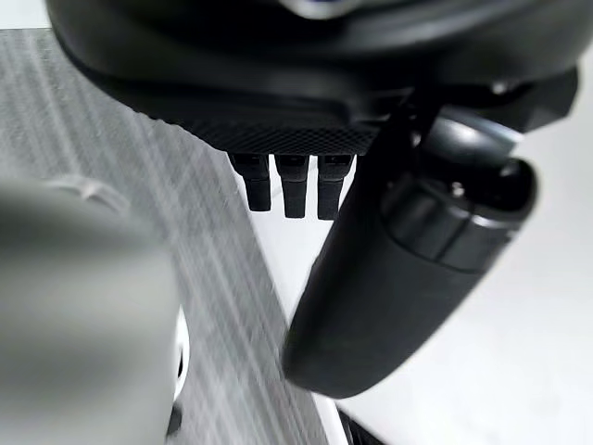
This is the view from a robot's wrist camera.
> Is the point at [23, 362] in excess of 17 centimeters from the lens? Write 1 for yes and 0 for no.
0
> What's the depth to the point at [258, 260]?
61.4 centimeters
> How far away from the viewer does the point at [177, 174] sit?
55.6 centimeters
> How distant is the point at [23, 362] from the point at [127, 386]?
3.8 centimeters
